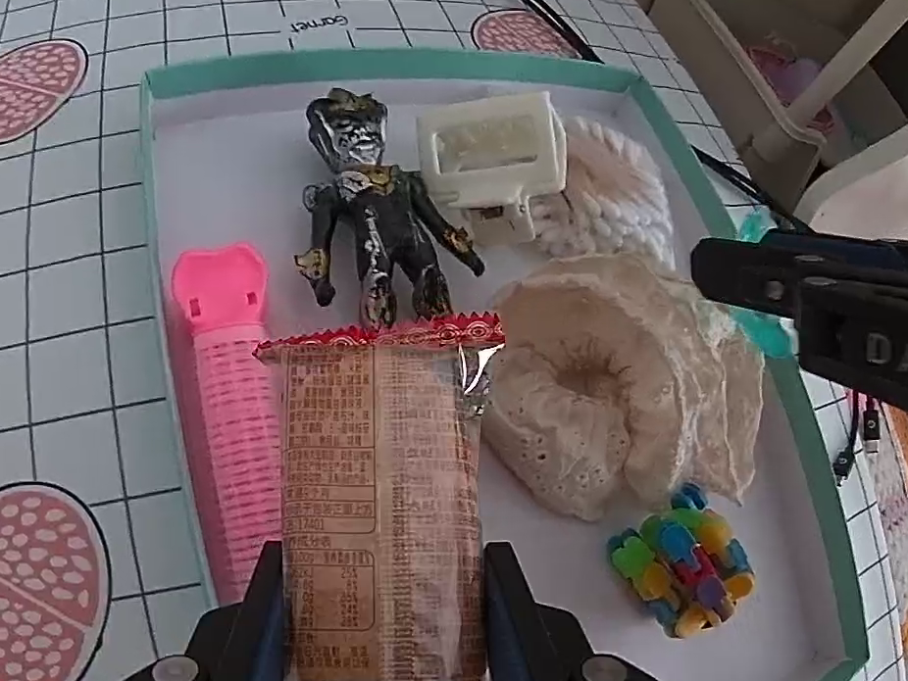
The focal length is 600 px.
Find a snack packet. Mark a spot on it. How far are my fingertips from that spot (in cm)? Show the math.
Where the fingertips would meet: at (381, 563), depth ~ 13.1 cm
Snack packet: at (381, 411), depth ~ 11.5 cm
Ahead = object depth - fingertip depth = 11.5 - 13.1 = -1.6 cm
Right of the fingertips ~ 0.0 cm
Down from the fingertips ~ -3.4 cm
Straight-line distance = sqrt(ahead**2 + right**2 + down**2) = sqrt((-1.6)**2 + 0.0**2 + (-3.4)**2) = 3.8 cm
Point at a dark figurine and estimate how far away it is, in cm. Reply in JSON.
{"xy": [386, 203], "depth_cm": 18.1}
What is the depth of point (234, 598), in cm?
14.5
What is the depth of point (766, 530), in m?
0.208
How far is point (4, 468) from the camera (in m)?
0.162
